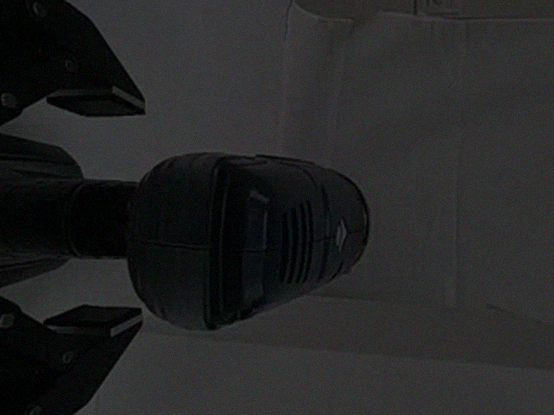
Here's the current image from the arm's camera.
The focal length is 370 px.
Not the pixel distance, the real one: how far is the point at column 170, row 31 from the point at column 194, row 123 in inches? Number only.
3.7
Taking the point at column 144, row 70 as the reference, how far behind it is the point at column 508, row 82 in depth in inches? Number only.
19.5
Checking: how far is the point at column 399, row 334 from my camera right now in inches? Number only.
12.0
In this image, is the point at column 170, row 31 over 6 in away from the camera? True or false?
true
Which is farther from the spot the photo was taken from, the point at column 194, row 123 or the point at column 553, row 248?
point at column 553, row 248
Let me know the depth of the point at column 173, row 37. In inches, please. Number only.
14.4
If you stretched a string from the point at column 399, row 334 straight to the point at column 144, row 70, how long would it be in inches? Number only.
12.1
